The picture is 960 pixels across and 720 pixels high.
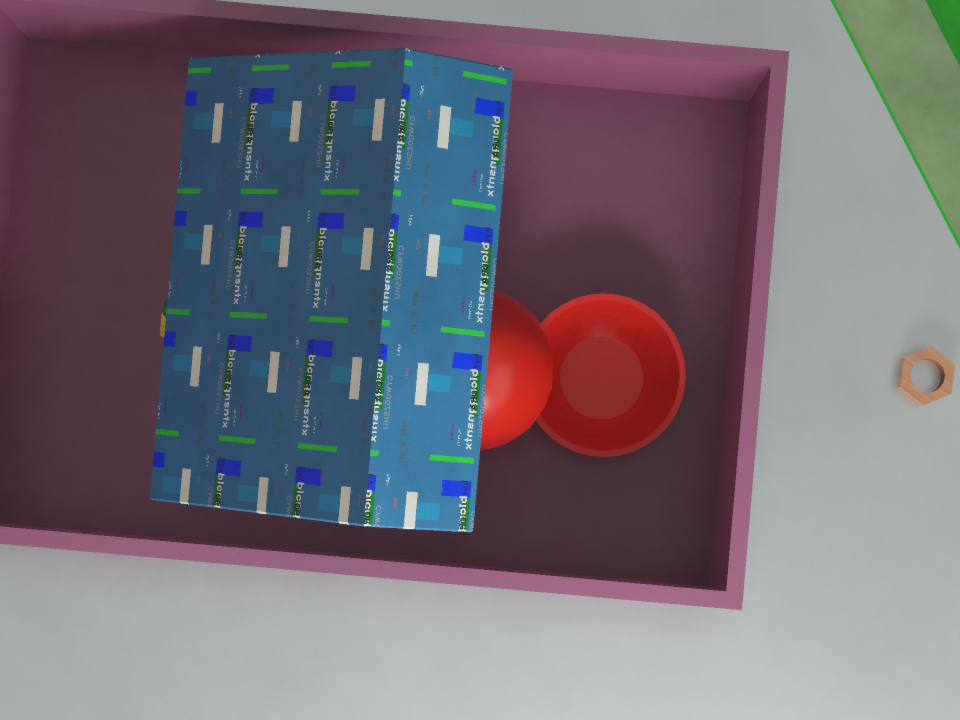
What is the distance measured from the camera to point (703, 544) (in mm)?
1545

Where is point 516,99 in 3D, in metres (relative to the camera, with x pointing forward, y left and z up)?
(1.557, -0.018, 0.131)

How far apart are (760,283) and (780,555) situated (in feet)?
0.576

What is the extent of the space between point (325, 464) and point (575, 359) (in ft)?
0.774

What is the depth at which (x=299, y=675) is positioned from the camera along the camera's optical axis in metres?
1.545

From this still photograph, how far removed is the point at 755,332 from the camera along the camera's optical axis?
1434mm

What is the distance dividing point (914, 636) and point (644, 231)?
24.3 cm

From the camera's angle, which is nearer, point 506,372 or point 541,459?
point 506,372

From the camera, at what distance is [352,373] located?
133.7 cm

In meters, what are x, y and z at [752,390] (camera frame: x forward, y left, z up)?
(1.433, -0.126, -0.014)

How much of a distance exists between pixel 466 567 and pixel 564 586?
0.168 feet

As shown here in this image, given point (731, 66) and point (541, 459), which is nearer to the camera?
point (731, 66)

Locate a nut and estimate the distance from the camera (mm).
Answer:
(943, 368), 1540 mm

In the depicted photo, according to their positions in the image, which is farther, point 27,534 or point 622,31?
point 622,31

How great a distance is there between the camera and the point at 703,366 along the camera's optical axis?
5.086 ft

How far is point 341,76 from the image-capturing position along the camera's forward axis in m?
1.358

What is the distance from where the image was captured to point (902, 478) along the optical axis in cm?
155.0

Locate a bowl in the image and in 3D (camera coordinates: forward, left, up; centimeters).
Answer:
(610, 375), at (154.6, -6.5, -0.8)

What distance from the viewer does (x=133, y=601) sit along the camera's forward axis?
154.7cm
